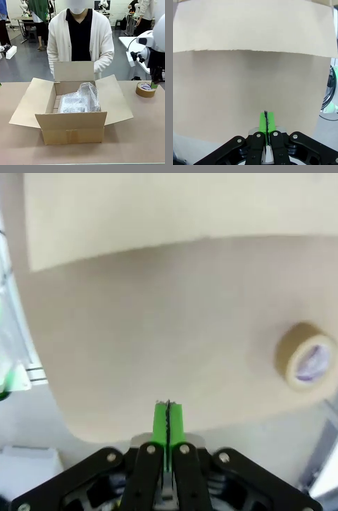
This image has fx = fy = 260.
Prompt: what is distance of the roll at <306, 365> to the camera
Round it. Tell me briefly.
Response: The depth is 45 cm.

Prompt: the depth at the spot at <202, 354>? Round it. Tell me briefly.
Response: Looks like 41 cm.

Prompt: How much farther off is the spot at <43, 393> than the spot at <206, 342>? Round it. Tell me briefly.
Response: 105 cm.

